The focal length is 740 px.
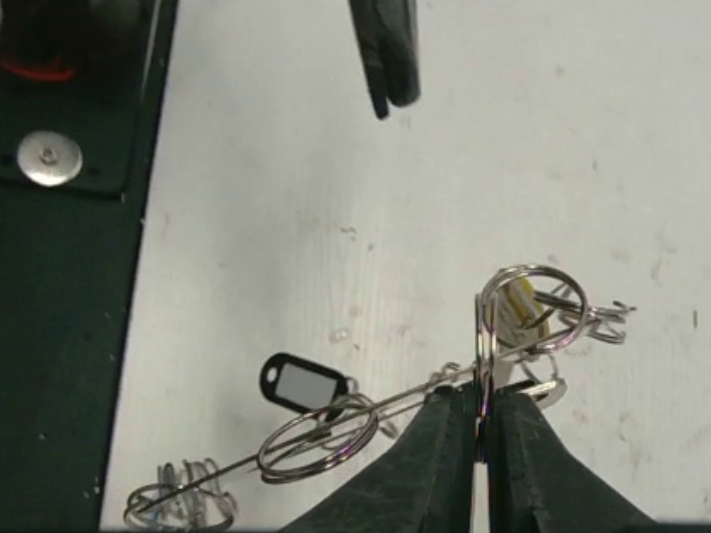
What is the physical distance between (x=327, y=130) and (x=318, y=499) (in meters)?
0.214

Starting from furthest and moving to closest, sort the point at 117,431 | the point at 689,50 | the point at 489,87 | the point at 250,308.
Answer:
the point at 689,50 → the point at 489,87 → the point at 250,308 → the point at 117,431

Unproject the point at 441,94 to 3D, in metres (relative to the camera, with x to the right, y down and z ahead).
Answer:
(0.057, -0.109, 0.480)

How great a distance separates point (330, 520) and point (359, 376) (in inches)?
13.39

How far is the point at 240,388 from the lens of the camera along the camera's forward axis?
0.409m

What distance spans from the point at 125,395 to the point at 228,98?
0.177 meters

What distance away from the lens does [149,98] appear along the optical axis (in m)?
0.445

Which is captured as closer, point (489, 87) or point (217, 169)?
point (217, 169)

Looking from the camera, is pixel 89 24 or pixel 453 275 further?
pixel 453 275

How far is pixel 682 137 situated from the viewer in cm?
50.7

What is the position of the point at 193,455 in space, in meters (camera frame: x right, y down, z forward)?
(-0.081, 0.097, 0.395)

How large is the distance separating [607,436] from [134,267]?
289 mm

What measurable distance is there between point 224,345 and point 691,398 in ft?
0.960

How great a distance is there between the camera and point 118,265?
0.416 m

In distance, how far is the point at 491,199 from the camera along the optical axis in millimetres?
466

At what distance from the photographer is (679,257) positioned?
480mm

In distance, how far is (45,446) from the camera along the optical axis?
1.264 feet

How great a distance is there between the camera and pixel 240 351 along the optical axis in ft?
1.360

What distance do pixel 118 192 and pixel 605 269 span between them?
0.291 metres

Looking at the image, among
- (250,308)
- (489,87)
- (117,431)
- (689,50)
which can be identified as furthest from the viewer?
(689,50)

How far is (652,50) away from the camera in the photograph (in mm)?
521

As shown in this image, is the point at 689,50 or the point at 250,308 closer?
the point at 250,308

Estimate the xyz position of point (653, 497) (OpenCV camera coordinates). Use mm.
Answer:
(185, 144, 430)
